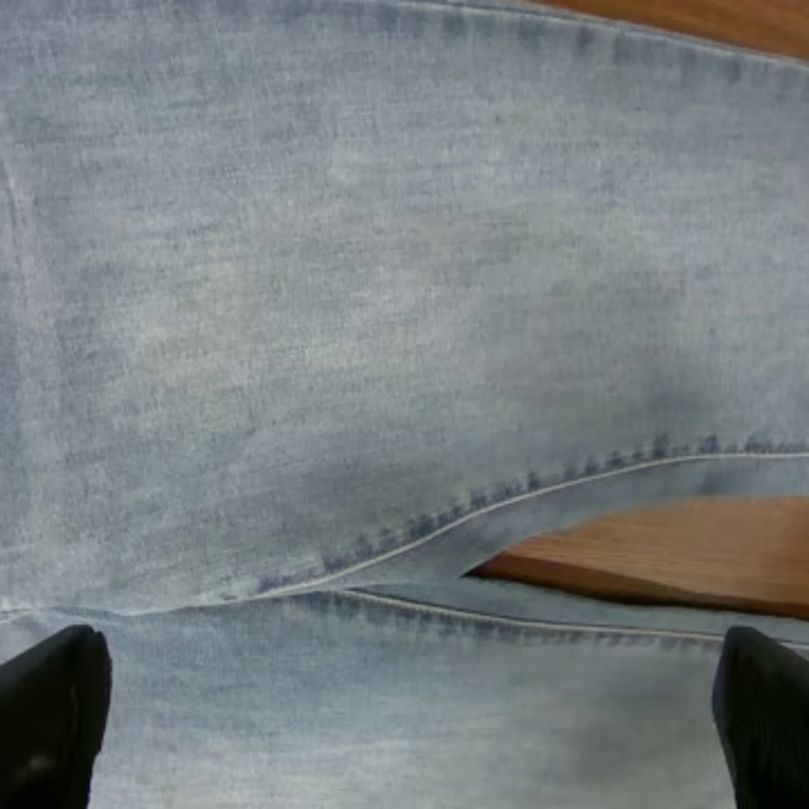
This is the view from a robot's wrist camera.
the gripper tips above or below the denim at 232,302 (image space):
Below
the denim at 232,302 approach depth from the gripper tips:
178 mm
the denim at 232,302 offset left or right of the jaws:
Left 65 mm
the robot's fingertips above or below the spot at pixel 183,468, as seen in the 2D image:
Below
